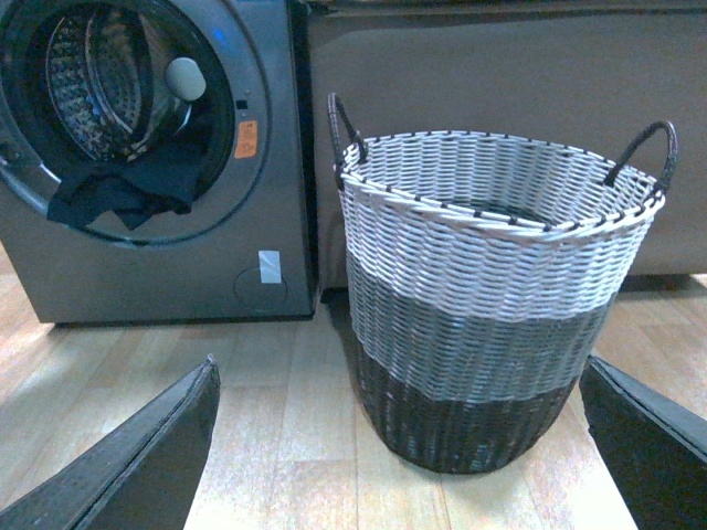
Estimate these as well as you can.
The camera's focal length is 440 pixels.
the woven basket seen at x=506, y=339 left/right of gripper:
right
the woven basket camera distance:
49.1 cm
